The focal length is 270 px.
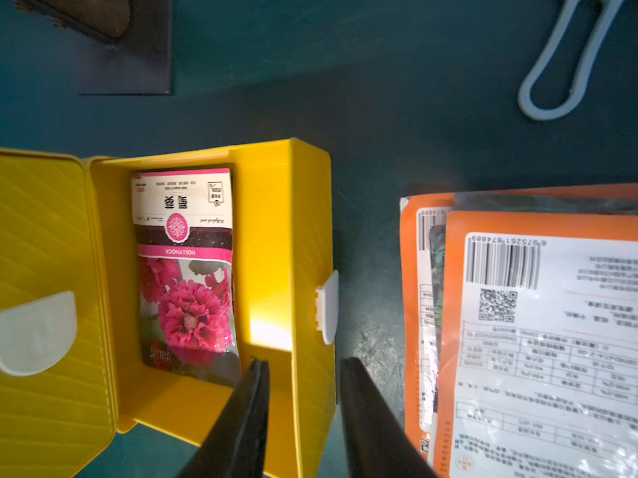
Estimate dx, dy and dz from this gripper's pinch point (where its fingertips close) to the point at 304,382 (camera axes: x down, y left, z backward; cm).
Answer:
(2.5, 0.5, -5.2)

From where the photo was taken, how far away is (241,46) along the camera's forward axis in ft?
0.646

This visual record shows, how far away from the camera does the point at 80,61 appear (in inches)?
10.13

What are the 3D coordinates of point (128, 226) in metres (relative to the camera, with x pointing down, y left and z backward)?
(-0.010, 0.166, -0.219)

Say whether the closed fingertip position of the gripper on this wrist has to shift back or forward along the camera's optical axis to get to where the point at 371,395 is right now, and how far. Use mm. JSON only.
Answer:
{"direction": "back", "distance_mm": 18}

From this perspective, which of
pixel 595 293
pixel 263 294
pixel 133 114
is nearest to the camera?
pixel 595 293

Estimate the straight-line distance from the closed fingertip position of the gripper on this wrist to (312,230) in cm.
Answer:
7.8

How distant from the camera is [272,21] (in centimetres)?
18.7

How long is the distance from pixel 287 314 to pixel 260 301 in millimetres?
24

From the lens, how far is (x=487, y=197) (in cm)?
15.8

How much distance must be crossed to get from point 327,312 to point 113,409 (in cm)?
16.5

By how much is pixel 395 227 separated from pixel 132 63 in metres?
0.275

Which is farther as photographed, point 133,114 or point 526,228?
point 133,114

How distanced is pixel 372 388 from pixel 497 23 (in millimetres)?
182

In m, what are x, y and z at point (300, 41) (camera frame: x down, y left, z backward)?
(-0.129, 0.014, -0.183)

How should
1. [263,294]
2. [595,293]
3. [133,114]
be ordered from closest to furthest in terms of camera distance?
[595,293]
[263,294]
[133,114]

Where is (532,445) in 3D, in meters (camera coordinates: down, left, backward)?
(0.106, -0.116, -0.163)

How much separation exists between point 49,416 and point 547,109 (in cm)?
31.8

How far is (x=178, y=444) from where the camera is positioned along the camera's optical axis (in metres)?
0.281

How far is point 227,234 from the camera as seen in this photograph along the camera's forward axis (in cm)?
19.9

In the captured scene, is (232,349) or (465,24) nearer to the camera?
(465,24)

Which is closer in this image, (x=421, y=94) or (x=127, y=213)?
(x=421, y=94)

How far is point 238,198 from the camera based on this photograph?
0.206 meters

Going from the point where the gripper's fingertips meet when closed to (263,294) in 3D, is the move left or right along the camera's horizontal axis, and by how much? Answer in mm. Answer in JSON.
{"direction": "left", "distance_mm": 42}

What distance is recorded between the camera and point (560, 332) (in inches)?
5.89

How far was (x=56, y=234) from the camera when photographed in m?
0.145

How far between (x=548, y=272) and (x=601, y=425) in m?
0.079
